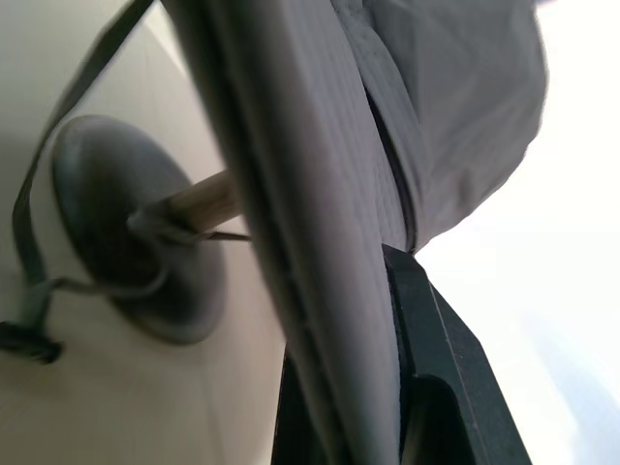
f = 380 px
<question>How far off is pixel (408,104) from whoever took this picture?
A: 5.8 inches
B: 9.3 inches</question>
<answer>A</answer>
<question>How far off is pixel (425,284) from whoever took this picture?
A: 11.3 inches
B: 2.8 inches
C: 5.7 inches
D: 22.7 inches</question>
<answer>B</answer>
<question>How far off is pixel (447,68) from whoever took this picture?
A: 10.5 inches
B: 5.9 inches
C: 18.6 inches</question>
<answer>B</answer>
